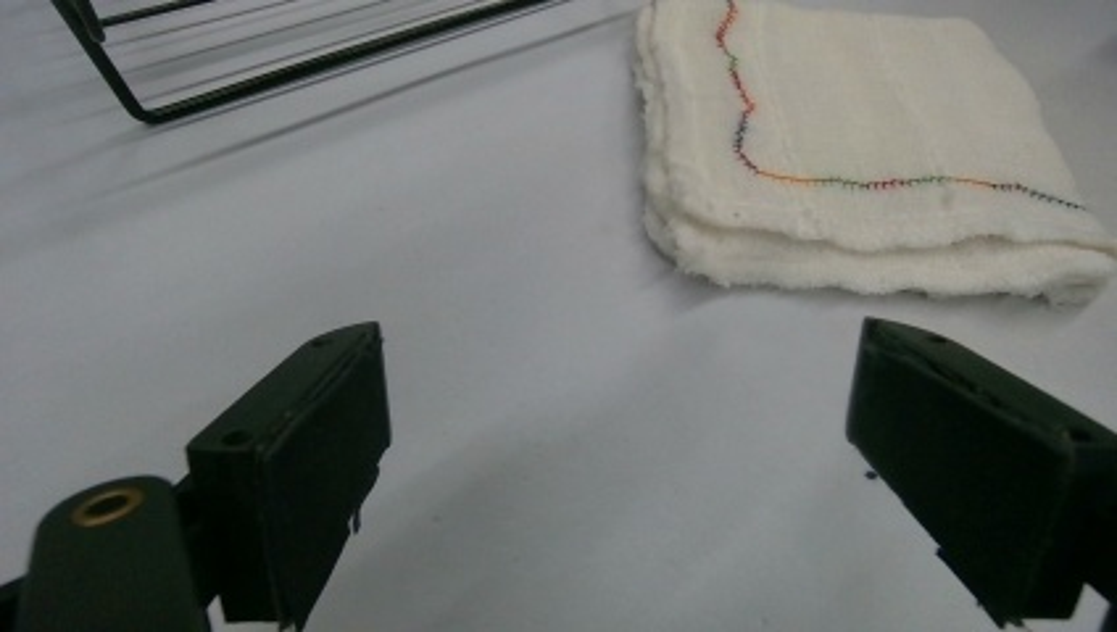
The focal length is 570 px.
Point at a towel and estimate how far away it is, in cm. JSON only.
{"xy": [854, 169], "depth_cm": 17.8}
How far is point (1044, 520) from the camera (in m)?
0.06
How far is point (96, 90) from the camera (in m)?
0.19
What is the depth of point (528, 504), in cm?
12.8
